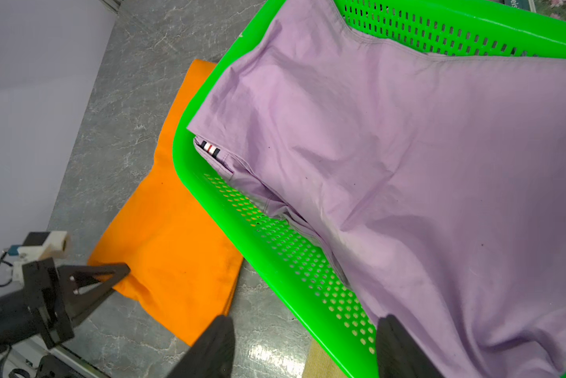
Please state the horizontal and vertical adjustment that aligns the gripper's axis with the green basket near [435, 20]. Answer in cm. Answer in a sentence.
Move 12 cm right and 10 cm up to align with the green basket near [435, 20].

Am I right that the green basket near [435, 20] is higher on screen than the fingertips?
Yes.

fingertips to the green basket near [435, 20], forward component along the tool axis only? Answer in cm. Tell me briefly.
Still 22 cm.

